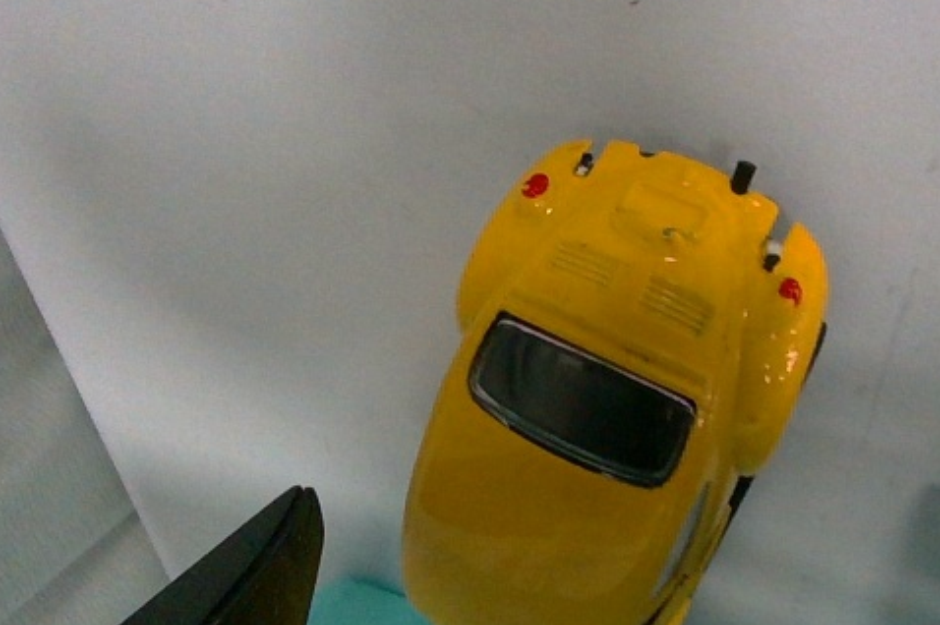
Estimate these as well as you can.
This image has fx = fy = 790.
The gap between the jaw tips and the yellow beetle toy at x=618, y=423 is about 25 mm.
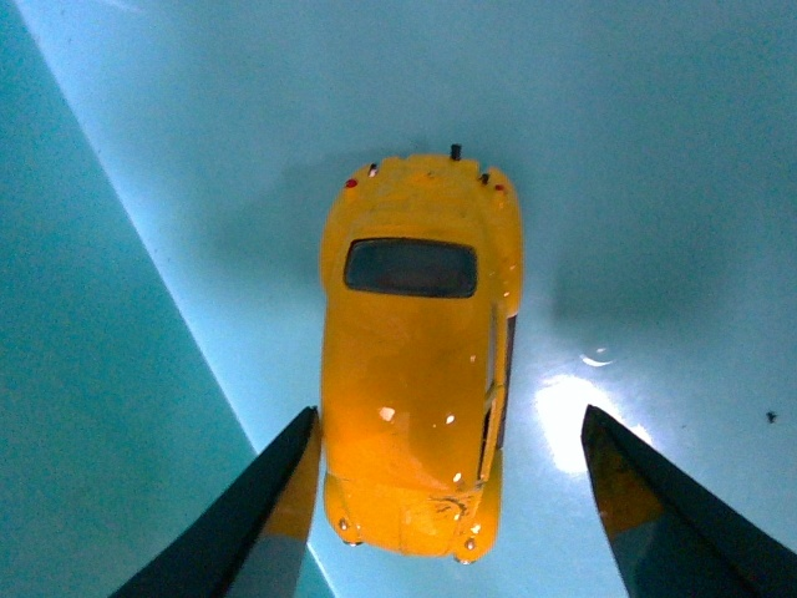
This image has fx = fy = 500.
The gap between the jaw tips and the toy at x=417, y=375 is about 15 mm.
